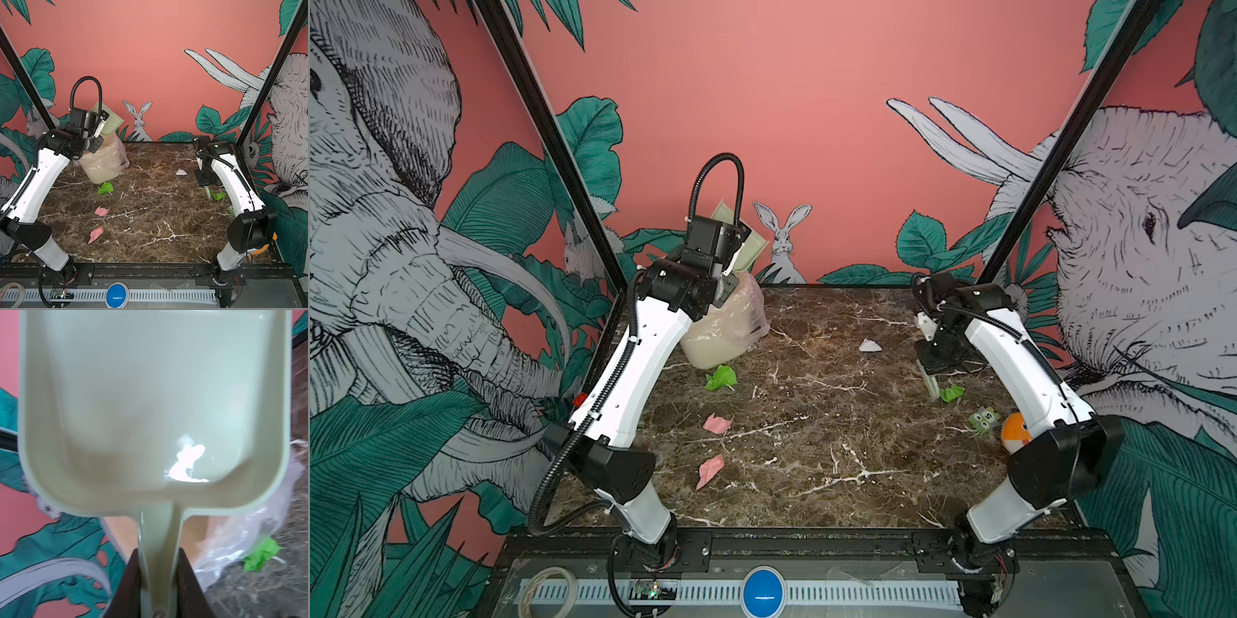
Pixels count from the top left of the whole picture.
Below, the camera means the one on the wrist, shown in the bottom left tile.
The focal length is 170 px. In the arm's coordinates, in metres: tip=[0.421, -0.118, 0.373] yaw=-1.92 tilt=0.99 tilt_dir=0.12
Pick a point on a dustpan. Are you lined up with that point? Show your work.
Dustpan: at (152, 402)
Going straight down, the gripper lands at: (250, 538)
Error right in the picture ≈ 0.013 m (measured in the arm's xy plane; from this camera angle, the point appears left of the landing spot)
Error up in the picture ≈ 0.075 m
Picture right, in the arm's axes = (cos(yaw), sin(yaw)) = (cos(-1.92), sin(-1.92)) = (-0.342, -0.940)
Picture up, in the arm's axes = (-sin(yaw), cos(yaw)) = (0.940, -0.342)
Move = error right × picture right + error up × picture up = 0.013 × (-0.342, -0.940) + 0.075 × (0.940, -0.342) = (0.066, -0.038) m
New position = tip + move = (0.421, -0.118) + (0.066, -0.038) = (0.487, -0.156) m
Length of the move = √(0.066² + (-0.038)²) = 0.076 m
Lined up (within 0.02 m)? 0.076 ≥ 0.02, so no
